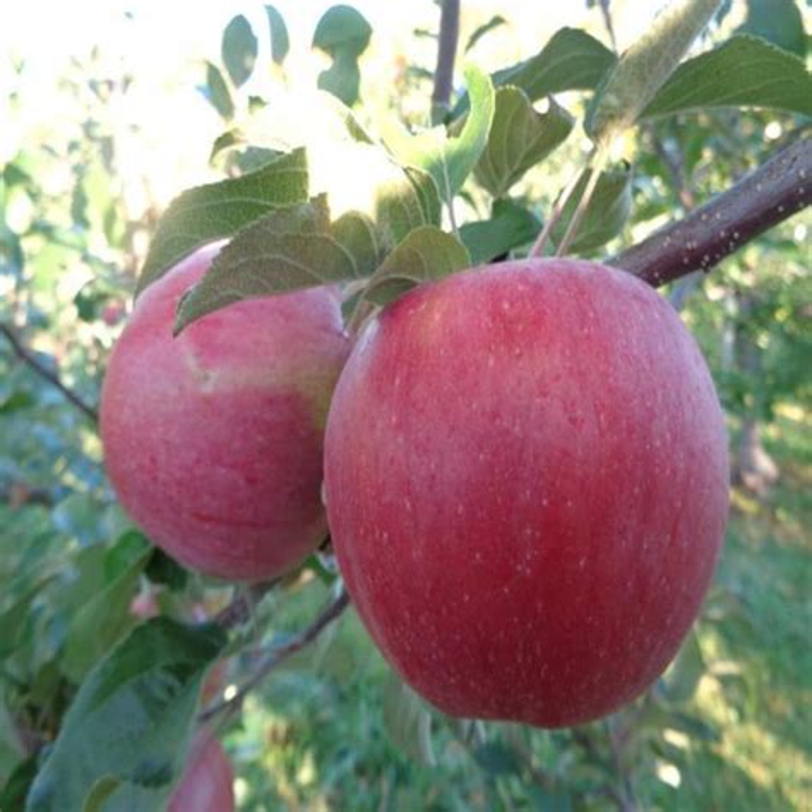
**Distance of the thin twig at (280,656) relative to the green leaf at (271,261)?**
17.6 centimetres

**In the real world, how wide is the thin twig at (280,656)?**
0.4 centimetres

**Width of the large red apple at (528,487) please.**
7.3 centimetres

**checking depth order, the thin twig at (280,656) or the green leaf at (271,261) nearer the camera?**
the green leaf

